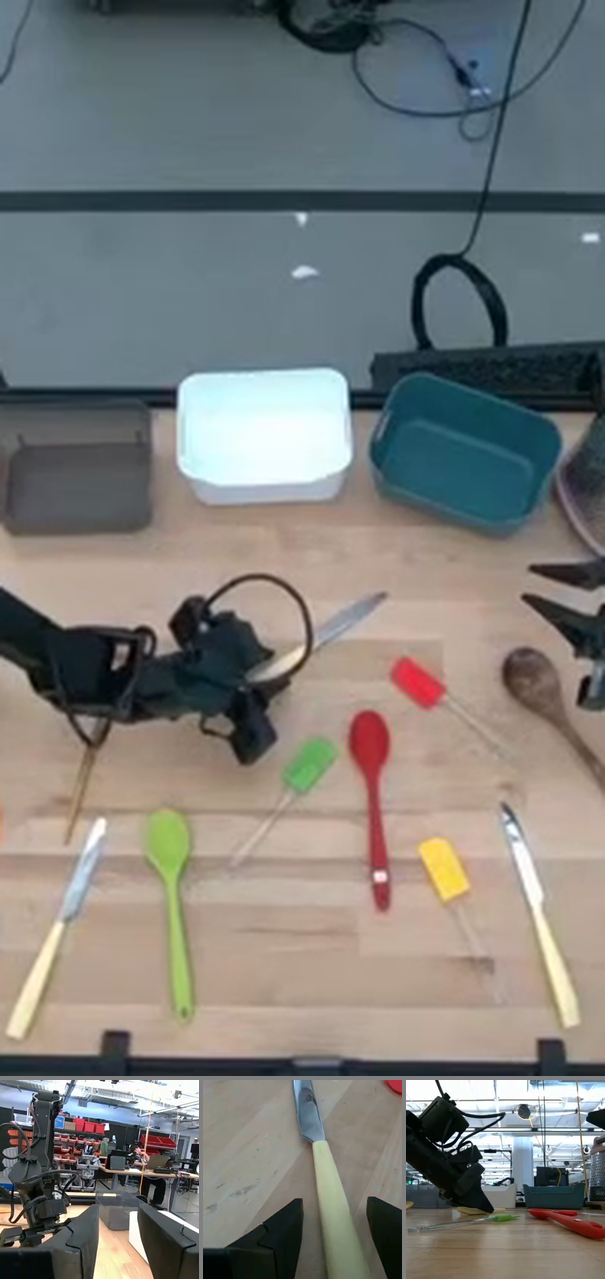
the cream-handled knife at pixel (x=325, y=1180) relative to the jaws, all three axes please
left: 0.4 cm / up: 1.1 cm / forward: 0.8 cm
